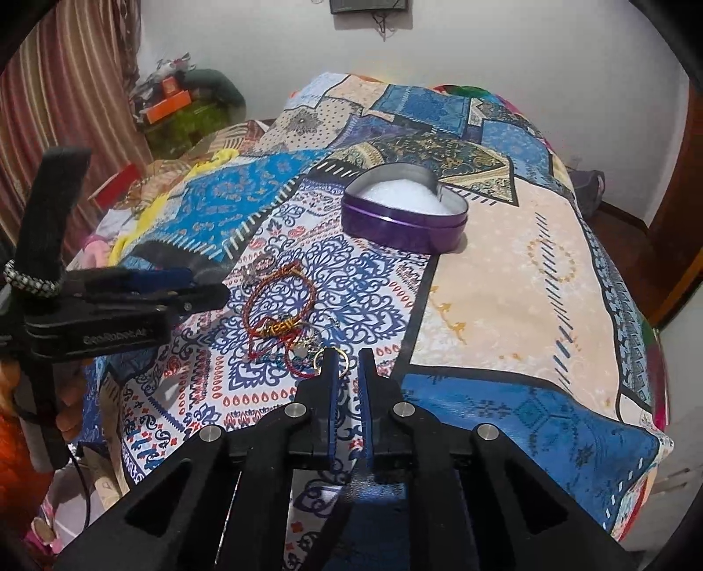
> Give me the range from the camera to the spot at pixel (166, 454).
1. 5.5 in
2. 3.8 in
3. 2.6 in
2.
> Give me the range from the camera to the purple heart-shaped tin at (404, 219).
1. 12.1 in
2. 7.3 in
2.
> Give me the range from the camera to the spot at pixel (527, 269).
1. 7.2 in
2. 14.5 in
1.
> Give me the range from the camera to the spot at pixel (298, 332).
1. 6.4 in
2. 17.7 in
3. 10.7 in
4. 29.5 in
1.
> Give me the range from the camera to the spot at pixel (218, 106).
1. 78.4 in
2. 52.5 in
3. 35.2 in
2.
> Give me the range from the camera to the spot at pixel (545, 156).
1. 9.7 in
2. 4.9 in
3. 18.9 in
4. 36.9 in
3.
